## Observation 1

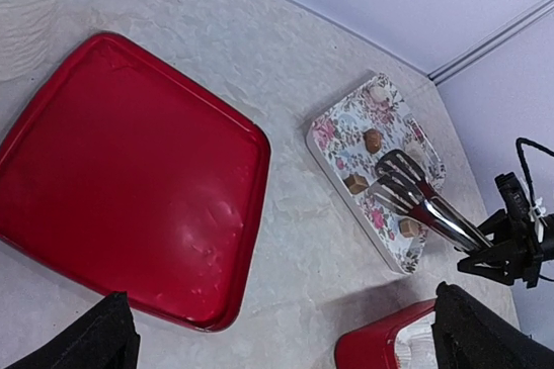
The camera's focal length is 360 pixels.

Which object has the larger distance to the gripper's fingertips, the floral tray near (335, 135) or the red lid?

the floral tray

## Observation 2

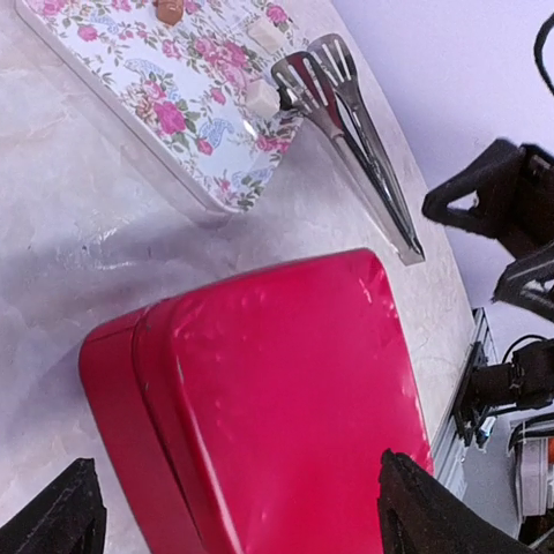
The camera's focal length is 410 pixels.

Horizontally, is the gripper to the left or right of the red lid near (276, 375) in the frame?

left

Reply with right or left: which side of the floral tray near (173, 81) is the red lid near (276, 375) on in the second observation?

right

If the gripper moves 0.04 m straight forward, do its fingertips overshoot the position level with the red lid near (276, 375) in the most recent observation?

no

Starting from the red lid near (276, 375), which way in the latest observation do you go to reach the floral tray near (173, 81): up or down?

up

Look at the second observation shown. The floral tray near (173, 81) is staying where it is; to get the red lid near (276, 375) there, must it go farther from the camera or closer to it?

farther

